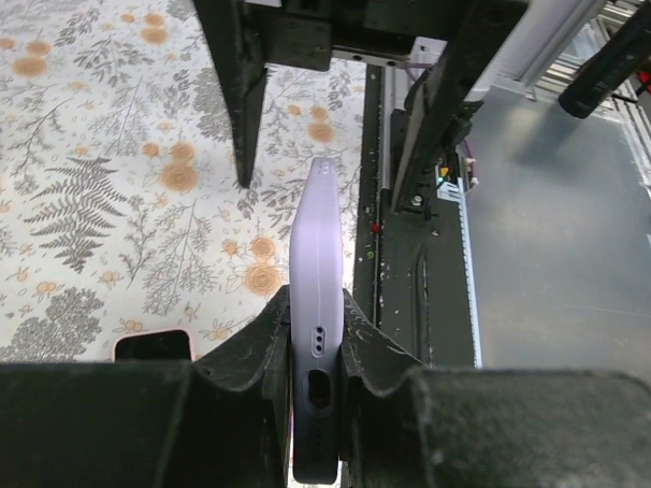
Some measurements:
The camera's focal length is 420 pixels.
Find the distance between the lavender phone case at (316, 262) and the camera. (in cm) 9.6 centimetres
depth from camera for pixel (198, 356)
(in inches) 16.6 inches
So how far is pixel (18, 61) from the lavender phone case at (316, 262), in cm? 66.4 centimetres
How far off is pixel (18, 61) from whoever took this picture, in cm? 55.2 centimetres
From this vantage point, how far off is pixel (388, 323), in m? 0.494 metres
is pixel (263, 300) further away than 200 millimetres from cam Yes
